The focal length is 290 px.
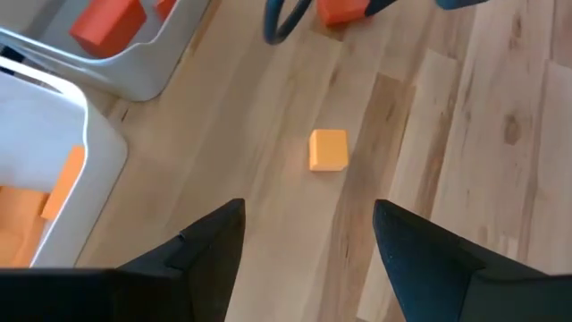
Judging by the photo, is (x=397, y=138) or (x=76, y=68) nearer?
(x=76, y=68)

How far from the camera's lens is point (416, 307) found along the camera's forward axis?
0.079 m

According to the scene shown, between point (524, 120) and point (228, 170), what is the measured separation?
0.305 meters

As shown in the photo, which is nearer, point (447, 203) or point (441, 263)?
point (441, 263)

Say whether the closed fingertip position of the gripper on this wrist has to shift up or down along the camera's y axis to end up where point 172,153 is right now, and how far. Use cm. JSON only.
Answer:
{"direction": "up", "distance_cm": 2.8}

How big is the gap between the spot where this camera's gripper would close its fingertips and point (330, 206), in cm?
15.2

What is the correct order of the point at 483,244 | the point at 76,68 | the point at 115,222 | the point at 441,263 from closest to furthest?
the point at 441,263 → the point at 76,68 → the point at 115,222 → the point at 483,244

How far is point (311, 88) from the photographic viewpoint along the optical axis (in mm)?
283

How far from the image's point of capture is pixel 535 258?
0.265 m

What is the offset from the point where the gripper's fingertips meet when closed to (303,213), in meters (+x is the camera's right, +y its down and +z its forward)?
(0.003, 0.024, 0.145)

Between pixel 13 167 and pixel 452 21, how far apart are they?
448 millimetres

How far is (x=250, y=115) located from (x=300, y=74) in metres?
0.066

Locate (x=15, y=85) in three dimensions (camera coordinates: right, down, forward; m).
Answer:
(-0.212, -0.061, 0.223)

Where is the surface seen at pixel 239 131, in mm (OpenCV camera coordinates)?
(-44, -29, 266)

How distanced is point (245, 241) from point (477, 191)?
223 mm

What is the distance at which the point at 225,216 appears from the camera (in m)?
0.088

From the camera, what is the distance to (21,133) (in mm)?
244

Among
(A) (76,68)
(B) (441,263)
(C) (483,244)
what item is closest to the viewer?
(B) (441,263)

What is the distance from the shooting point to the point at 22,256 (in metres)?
0.216

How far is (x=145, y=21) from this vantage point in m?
0.279

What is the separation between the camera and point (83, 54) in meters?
0.266

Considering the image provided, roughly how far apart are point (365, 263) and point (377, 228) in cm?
16.5

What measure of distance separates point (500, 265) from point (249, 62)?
0.874ft

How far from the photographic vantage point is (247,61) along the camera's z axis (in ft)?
0.930

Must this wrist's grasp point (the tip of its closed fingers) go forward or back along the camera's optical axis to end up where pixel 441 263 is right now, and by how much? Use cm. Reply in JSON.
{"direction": "back", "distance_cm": 4.2}

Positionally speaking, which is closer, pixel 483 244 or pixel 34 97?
pixel 34 97

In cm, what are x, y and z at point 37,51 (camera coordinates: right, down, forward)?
(-18.1, -8.1, 20.7)
